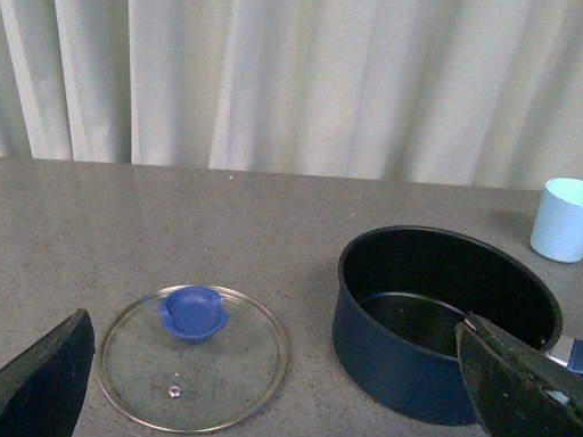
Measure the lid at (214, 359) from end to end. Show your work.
Actual size ≈ 16.5 cm
Endpoints: (100, 359), (287, 359)
Size in pixels = 287 - 100 = 187 px
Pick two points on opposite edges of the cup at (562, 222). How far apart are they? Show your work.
Actual size ≈ 10.2 cm
Endpoints: (562, 179), (562, 262)
Size in pixels = 262 - 179 = 83 px
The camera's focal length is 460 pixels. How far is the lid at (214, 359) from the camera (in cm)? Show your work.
Distance = focal length · actual size / size in pixels = 460 · 16.5 / 187 = 40.6 cm
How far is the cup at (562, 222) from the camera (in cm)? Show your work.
Distance = focal length · actual size / size in pixels = 460 · 10.2 / 83 = 56.5 cm
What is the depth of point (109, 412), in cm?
35.3
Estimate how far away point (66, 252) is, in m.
0.541
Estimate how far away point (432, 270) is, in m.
0.450
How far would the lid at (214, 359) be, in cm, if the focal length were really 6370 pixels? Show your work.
Distance = focal length · actual size / size in pixels = 6370 · 16.5 / 187 = 562.1 cm
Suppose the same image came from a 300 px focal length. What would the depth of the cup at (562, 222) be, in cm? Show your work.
Distance = focal length · actual size / size in pixels = 300 · 10.2 / 83 = 36.9 cm
